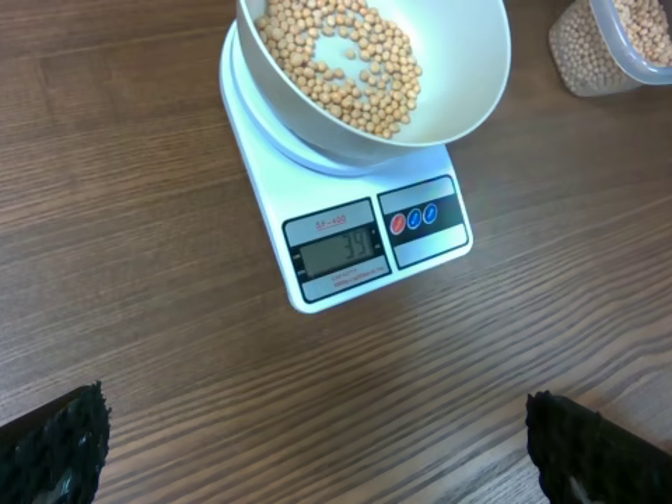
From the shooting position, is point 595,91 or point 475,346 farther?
point 595,91

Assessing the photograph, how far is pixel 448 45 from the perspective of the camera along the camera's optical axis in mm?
311

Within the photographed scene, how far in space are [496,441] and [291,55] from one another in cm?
30.5

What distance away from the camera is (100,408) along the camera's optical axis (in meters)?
0.093

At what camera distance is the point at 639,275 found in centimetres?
42.9

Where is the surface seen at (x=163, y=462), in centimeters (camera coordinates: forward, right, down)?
(25.6, -9.9, 12.0)

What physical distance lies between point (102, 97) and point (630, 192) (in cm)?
46.6

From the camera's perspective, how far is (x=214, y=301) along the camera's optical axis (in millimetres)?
283

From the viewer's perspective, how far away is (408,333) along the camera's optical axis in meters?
0.328

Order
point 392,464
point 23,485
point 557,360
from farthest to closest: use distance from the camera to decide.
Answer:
point 557,360
point 392,464
point 23,485

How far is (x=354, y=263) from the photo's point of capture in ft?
0.998

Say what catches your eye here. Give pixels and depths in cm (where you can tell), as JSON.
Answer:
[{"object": "small white square digital scale", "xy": [276, 178], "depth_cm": 28.8}, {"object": "round white bowl", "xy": [475, 84], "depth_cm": 28.5}, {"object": "clear plastic tub", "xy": [580, 63]}]

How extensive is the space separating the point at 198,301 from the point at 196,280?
0.043 ft

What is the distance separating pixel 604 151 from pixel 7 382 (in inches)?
20.03

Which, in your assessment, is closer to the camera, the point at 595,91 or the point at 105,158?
the point at 105,158

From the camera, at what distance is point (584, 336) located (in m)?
0.391

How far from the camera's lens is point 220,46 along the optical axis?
31.7cm

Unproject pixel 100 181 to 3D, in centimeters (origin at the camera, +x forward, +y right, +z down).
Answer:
(27.2, -14.3, -4.3)
